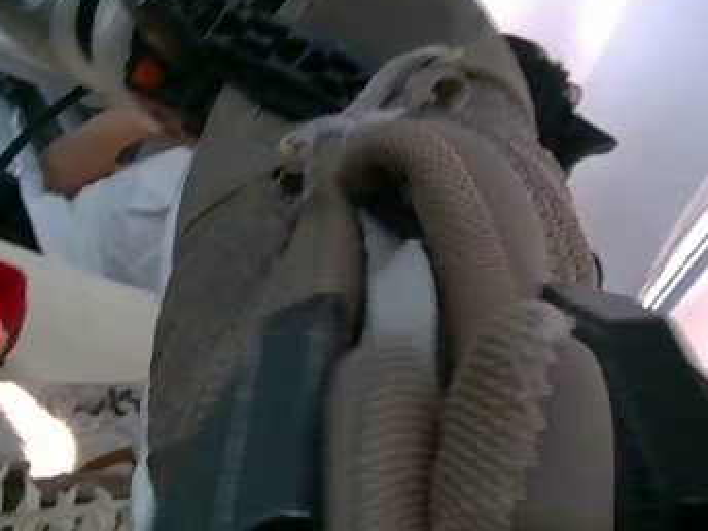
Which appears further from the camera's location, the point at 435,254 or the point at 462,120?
the point at 462,120

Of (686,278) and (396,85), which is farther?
(686,278)

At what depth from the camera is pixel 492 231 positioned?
8.2 centimetres

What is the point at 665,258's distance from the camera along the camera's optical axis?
111.7cm

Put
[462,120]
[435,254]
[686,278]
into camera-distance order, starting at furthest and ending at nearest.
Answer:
[686,278] → [462,120] → [435,254]

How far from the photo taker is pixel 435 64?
132mm

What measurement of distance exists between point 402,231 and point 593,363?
28mm

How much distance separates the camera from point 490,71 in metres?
0.136

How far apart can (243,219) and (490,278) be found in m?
0.067

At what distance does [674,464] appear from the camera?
0.201 feet

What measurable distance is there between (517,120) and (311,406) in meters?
0.078

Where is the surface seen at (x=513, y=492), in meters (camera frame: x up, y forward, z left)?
(-0.017, 0.060, -0.012)

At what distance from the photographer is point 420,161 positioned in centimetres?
8.9

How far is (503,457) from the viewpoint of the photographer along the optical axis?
0.061 metres

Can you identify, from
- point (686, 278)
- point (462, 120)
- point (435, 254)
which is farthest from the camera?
point (686, 278)

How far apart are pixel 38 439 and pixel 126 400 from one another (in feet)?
0.183

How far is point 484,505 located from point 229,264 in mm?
76

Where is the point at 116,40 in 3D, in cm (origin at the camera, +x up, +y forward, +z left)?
(7.0, 25.4, 7.5)

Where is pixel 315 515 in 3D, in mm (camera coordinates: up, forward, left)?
(-19, 60, 3)

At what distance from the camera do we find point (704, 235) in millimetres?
1074

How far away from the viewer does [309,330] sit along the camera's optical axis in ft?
0.248
